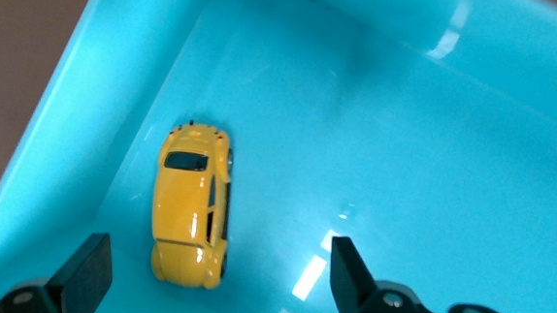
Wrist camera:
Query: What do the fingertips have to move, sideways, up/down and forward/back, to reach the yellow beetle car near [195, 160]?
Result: left 0.8 in, then up 0.8 in, then forward 2.6 in
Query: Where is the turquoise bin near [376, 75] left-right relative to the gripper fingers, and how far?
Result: right 3.6 in
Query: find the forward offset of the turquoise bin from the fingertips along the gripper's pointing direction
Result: 3.2 in
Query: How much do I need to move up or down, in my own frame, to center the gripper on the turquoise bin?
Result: up 2.8 in
